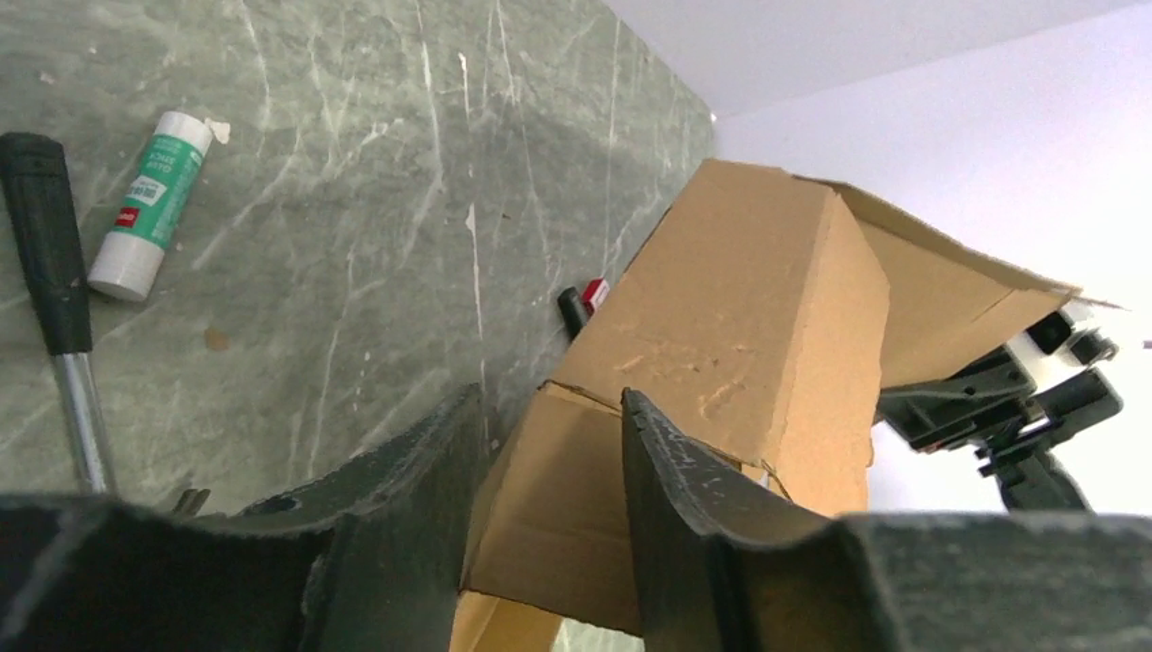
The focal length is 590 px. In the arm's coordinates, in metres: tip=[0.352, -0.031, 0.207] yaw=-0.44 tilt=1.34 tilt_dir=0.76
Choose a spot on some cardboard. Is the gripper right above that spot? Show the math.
Cardboard: pixel (798, 299)
Spot straight below the gripper: (179, 426)
Offset right in the picture ≈ 0.093 m
Offset up in the picture ≈ 0.045 m
Picture right, in the arm's axes = (cos(yaw), sin(yaw)) = (cos(-0.44), sin(-0.44)) = (0.905, -0.426)
Picture up, in the arm's axes = (-sin(yaw), cos(yaw)) = (0.426, 0.905)
Move = offset right · picture right + offset up · picture up = 0.093 · (0.905, -0.426) + 0.045 · (0.426, 0.905) = (0.103, 0.001) m
Goal = tip + move = (0.352, -0.031) + (0.103, 0.001) = (0.455, -0.030) m
Length of the move = √(0.103² + 0.001²) = 0.103 m
Lined up (within 0.02 m)? 0.103 ≥ 0.02, so no
